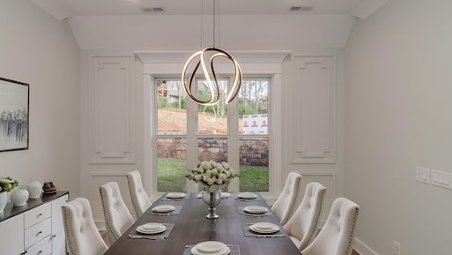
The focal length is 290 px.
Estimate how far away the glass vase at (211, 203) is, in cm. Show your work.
Opposite edges: (211, 191), (212, 219)
Actual size ≈ 22.5 cm
Size in the image = √((212 − 211)² + (219 − 191)²) = 28 px
Depth = focal length × actual size ÷ size in the image = 290 × 22.5 ÷ 28 = 233.0 cm
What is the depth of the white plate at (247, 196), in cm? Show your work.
Opposite edges: (237, 196), (257, 196)
Actual size ≈ 20.5 cm
Size in the image = 257 − 237 = 20 px
Depth = focal length × actual size ÷ size in the image = 290 × 20.5 ÷ 20 = 297.2 cm
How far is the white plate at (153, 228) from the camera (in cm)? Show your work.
Opposite edges: (136, 228), (166, 228)
Actual size ≈ 20.7 cm
Size in the image = 166 − 136 = 30 px
Depth = focal length × actual size ÷ size in the image = 290 × 20.7 ÷ 30 = 200.1 cm
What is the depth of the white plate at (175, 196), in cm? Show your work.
Opposite edges: (165, 195), (185, 195)
Actual size ≈ 20.7 cm
Size in the image = 185 − 165 = 20 px
Depth = focal length × actual size ÷ size in the image = 290 × 20.7 ÷ 20 = 300.1 cm
